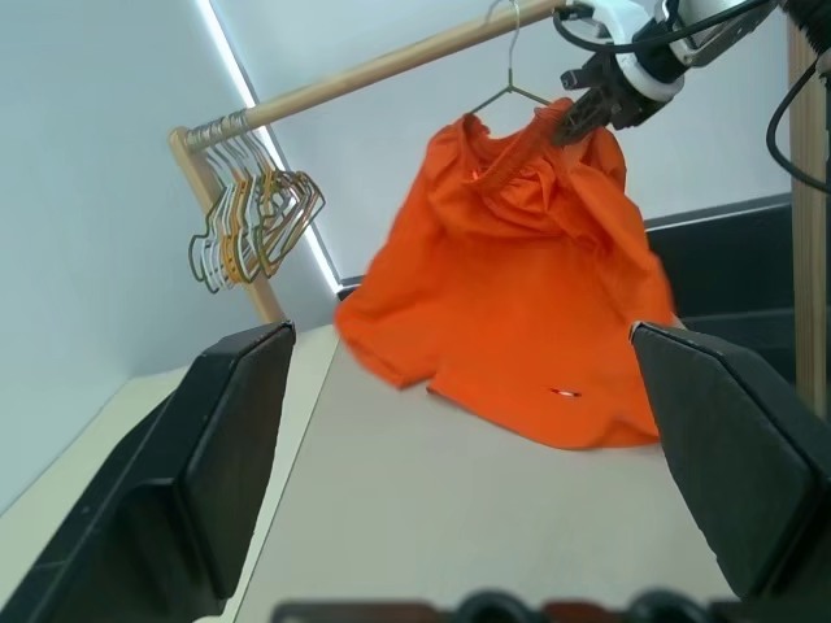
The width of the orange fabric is 28 centimeters.
